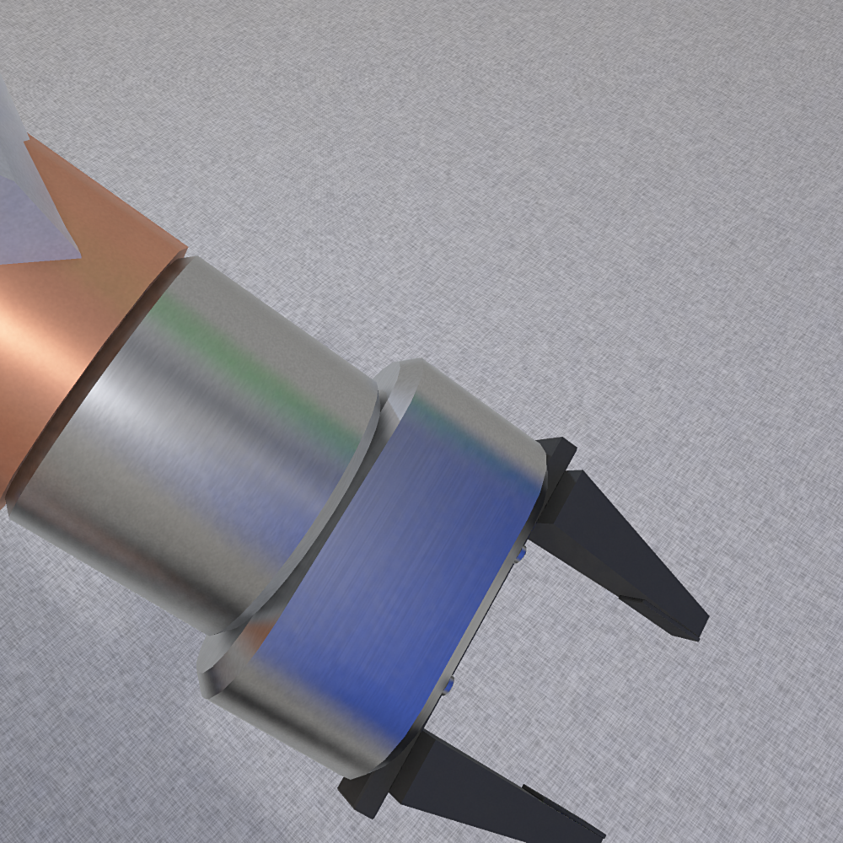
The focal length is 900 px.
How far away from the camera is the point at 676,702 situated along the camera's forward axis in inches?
38.29

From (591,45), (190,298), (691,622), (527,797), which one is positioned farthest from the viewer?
(591,45)

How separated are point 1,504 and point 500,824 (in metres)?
0.133

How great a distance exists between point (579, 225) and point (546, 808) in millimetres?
1230

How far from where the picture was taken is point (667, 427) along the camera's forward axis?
1.164 meters

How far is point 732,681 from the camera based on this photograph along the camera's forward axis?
0.984 meters

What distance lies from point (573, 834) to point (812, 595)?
3.026ft

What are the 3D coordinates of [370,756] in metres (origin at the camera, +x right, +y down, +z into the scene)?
(-0.011, 0.072, 0.193)

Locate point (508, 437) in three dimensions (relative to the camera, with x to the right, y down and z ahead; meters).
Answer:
(0.021, 0.004, 0.212)

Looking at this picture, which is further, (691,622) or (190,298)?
(691,622)

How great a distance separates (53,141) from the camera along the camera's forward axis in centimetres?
147.9

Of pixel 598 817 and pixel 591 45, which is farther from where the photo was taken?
pixel 591 45

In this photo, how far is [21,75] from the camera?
1.574 metres

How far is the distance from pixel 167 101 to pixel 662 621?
150.8cm

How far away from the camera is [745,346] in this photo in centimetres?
123.4

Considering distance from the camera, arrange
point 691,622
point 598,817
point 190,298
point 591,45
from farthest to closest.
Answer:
point 591,45 → point 598,817 → point 691,622 → point 190,298

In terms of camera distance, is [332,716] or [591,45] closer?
[332,716]

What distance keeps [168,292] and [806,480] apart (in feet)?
3.569

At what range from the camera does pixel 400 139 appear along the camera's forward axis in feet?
4.831

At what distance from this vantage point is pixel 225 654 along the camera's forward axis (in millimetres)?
187

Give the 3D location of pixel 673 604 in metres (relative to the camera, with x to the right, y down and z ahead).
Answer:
(0.066, 0.048, 0.234)

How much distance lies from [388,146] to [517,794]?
53.73 inches

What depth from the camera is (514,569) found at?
1.059 meters
